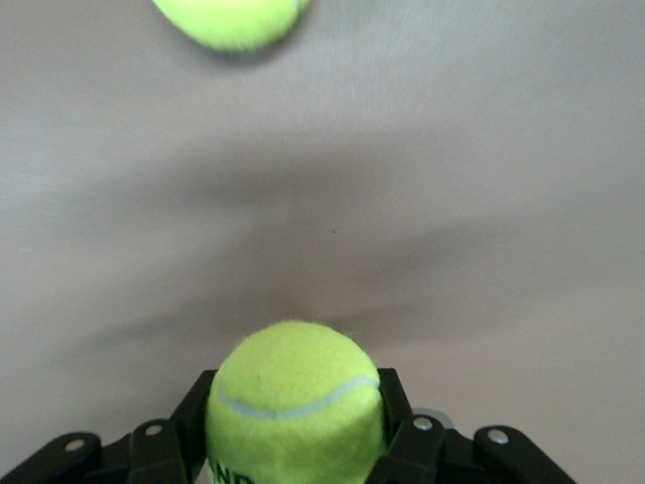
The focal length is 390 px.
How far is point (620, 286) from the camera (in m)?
0.22
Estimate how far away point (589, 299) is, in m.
0.22
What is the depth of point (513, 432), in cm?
10.4
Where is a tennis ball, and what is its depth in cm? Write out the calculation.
Location: (294, 408)
Endpoints: (208, 402), (381, 402)
Span in the image = 381 - 208 = 173 px
Physical span ≈ 5.7 cm
Distance = focal length × physical span / span in the image = 390 × 5.7 / 173 = 12.8 cm
